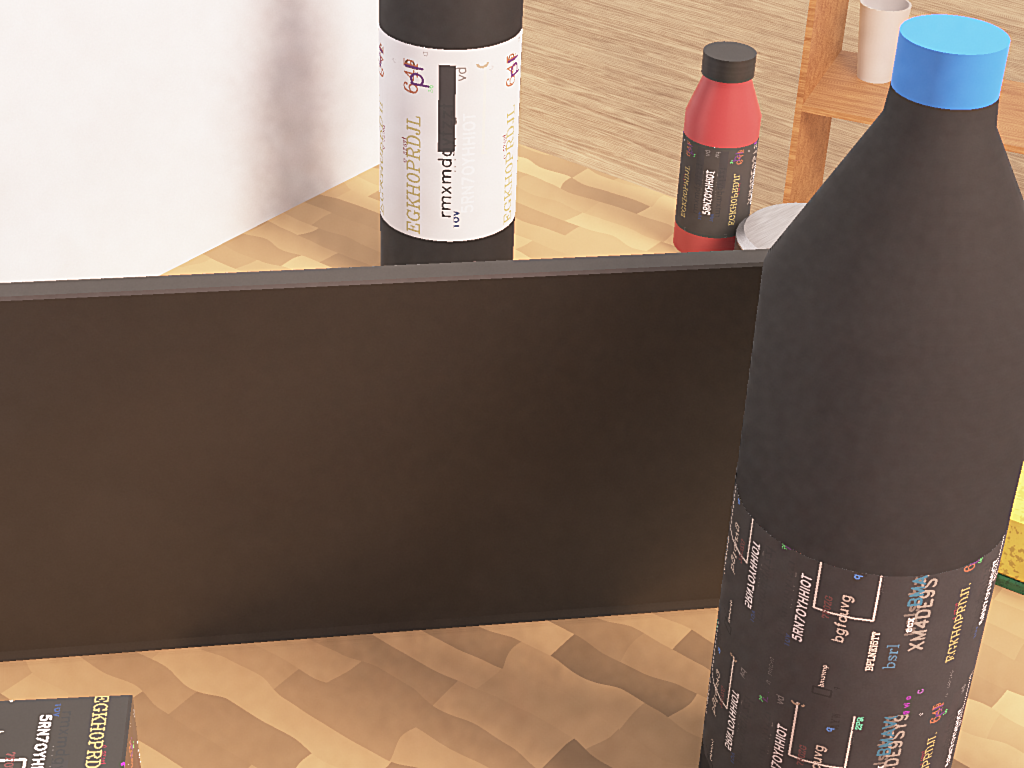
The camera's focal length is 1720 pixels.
Along the camera's viewing axis, the bottle at <718, 150> is 97.5 cm out.
Along the camera's viewing axis, point <824, 621> is 53.7 cm out.
Along the camera's viewing axis, point <171, 759> is 66.1 cm out.
Along the camera's viewing axis, the laptop at <367, 448> is 62.6 cm out.
Along the camera's viewing axis, point <764, 227> is 97.5 cm out.
Along the camera's viewing axis, point <416, 621> is 72.3 cm out.
Along the camera's viewing axis, point <1014, 37> is 332.3 cm out.
